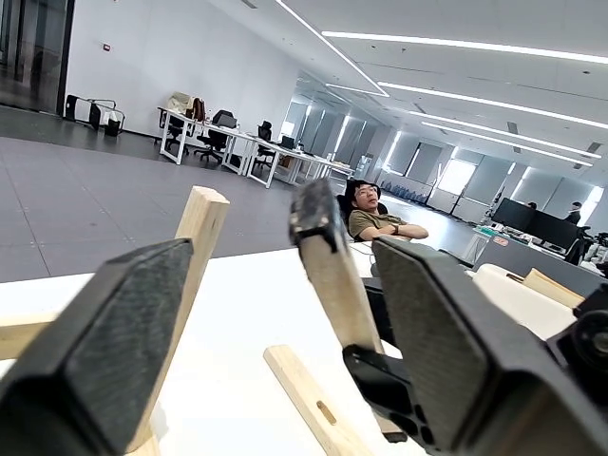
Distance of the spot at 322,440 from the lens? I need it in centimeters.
Depth: 32.0 centimeters.
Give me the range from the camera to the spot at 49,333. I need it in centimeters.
6.4 centimeters or so.
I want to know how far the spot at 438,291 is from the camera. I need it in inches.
Depth: 2.8 inches.
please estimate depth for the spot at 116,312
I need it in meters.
It's about 0.071 meters away.
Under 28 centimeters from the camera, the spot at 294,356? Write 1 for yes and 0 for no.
0
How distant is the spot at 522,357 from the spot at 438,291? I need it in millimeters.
Around 21 millimeters.
